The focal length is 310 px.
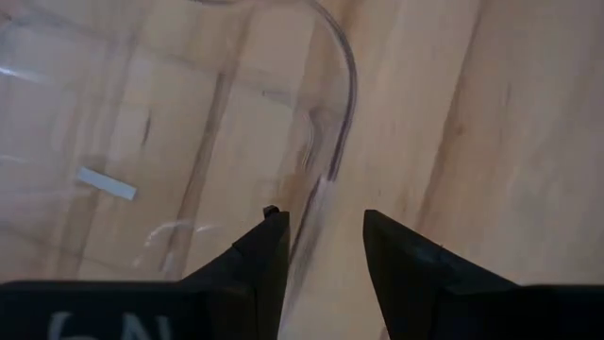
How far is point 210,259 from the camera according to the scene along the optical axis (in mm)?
202

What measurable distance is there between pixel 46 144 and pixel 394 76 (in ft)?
0.779

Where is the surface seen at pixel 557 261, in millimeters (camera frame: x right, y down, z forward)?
(159, 55, 190)

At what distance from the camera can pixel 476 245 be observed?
0.632 feet

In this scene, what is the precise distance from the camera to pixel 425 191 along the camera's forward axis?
193mm

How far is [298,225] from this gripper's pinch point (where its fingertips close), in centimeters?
9.1

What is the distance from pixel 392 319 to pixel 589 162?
19.2cm

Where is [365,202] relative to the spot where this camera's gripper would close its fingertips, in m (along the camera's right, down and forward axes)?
(0.029, 0.000, 0.086)

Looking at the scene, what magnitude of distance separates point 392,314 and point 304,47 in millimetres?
165

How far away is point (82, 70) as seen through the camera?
0.204 metres

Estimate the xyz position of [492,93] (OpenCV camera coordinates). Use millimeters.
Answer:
(117, -49, 190)

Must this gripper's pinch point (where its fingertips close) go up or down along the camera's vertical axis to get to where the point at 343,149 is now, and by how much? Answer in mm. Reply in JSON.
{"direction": "up", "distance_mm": 34}

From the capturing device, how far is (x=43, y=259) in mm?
209

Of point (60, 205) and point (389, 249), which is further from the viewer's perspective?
point (60, 205)

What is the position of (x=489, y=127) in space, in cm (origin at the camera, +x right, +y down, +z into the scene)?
(11.6, -2.9, 19.0)

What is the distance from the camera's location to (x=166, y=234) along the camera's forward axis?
20.3 centimetres

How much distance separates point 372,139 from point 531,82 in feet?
0.343

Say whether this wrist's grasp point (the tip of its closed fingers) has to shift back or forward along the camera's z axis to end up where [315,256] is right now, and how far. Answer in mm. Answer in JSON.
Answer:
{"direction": "forward", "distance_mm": 89}

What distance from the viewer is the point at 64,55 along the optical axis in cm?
20.4

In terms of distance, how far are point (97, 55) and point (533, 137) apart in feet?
0.944

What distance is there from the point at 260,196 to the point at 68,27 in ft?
0.566

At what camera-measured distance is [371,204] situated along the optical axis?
0.195m

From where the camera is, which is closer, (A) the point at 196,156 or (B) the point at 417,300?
(B) the point at 417,300

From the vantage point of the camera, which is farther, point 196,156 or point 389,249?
point 196,156

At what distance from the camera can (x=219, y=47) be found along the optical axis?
0.650 ft
